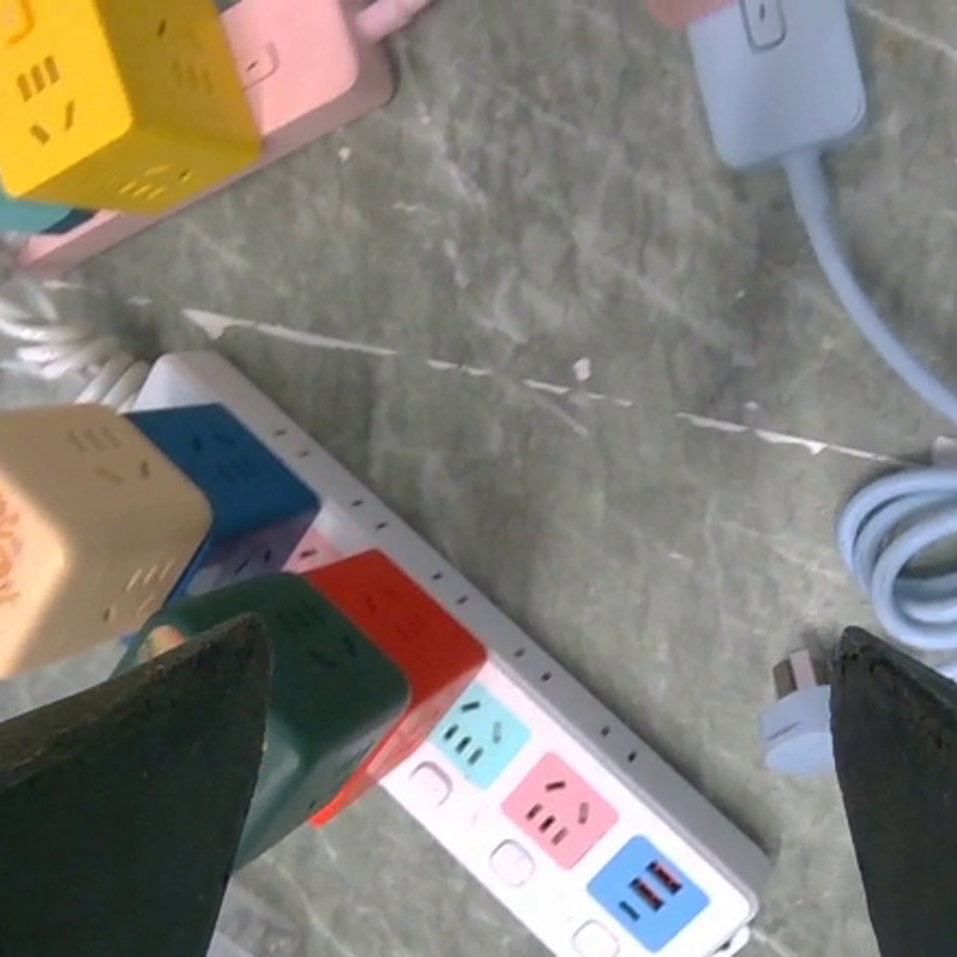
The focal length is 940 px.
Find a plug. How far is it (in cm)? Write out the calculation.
Position in the image: (772, 44)
Edges: (703, 94), (858, 58)
Size in the image = sqrt((858 - 703)**2 + (94 - 58)**2) = 159 px
True size ~ 4.4 cm
Distance from the camera = focal length * true size / size in the image = 940 * 4.4 / 159 = 26.0 cm
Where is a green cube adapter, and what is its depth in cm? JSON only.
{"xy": [336, 681], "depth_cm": 24.9}
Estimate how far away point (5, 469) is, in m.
0.240
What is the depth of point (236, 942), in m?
0.409
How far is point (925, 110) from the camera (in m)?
0.279
